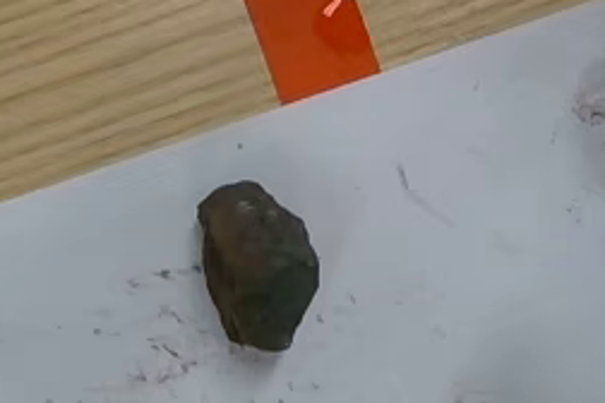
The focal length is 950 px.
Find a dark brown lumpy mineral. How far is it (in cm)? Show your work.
Position in the image: (260, 260)
Endpoints: (228, 184), (289, 343)
Apparent span = √((289 − 228)² + (343 − 184)²) = 170 px
Real span ≈ 2.9 cm
Distance = focal length × real span ÷ apparent span = 950 × 2.9 ÷ 170 = 16.2 cm
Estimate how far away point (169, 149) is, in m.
0.175
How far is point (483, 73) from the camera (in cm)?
17.8
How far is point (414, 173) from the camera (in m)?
0.177
